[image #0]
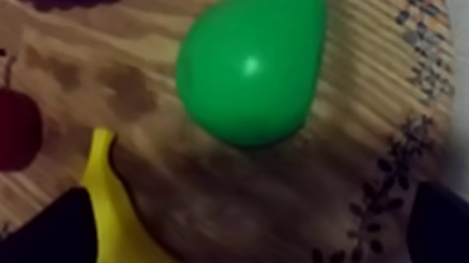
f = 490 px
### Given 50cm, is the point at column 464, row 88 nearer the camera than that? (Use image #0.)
yes

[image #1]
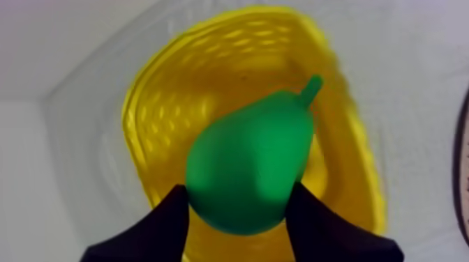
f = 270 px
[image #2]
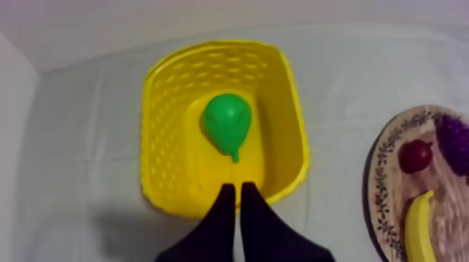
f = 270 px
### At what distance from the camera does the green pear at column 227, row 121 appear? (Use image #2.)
approx. 37.2cm

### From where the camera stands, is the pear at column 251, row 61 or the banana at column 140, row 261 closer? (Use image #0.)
the pear

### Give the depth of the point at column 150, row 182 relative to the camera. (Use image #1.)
approx. 25.1cm

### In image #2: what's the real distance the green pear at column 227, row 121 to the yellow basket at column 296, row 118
approx. 10.3cm

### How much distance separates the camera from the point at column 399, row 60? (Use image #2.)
approx. 46.4cm

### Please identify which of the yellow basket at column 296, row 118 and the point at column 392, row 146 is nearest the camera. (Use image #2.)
the yellow basket at column 296, row 118

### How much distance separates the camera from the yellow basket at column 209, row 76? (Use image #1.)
approx. 30.5cm

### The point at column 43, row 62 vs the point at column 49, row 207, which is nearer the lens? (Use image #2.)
the point at column 49, row 207

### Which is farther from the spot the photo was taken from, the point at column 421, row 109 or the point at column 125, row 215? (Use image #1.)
the point at column 125, row 215

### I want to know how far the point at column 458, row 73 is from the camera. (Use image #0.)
approx. 23.4cm

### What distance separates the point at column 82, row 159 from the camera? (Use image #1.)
approx. 43.9cm

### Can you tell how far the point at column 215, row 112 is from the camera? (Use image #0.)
approx. 20.6cm

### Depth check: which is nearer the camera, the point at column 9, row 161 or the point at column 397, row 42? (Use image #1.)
the point at column 397, row 42

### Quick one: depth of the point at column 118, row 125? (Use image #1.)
approx. 39.6cm

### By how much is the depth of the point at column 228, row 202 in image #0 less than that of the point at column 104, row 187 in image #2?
14.8cm

